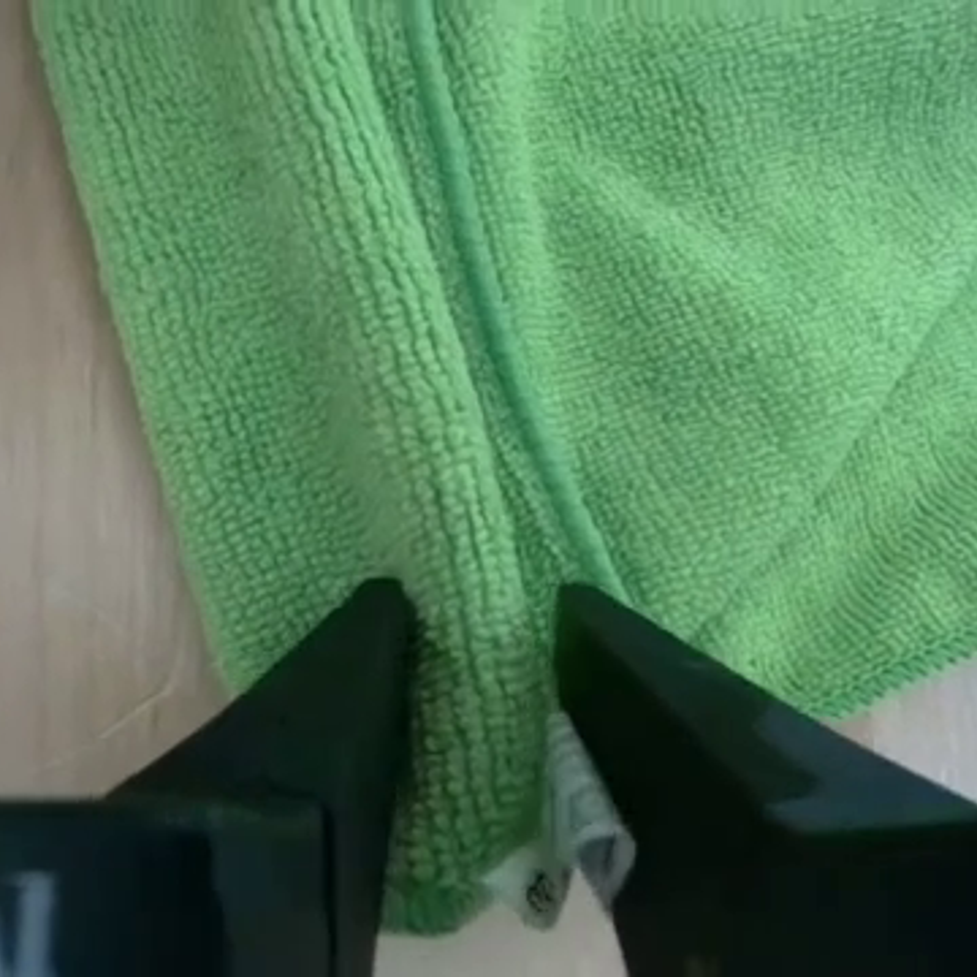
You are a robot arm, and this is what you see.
how far ahead along the gripper direction is the green towel @ [687, 302]
[millimeters] Reply in plain English. 40 mm ahead.
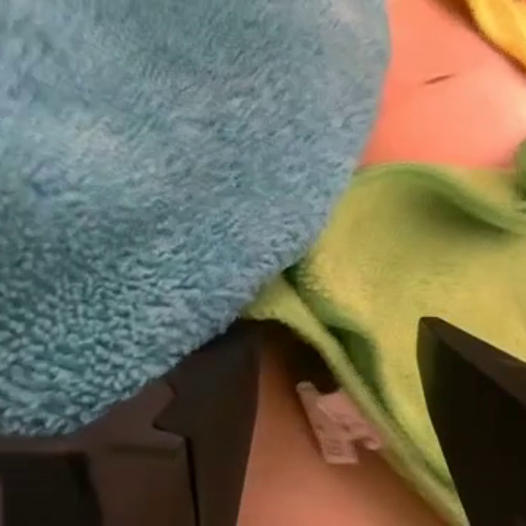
how far ahead along the gripper direction is the green towel @ [491, 249]
[millimeters] Reply in plain English. 72 mm ahead.
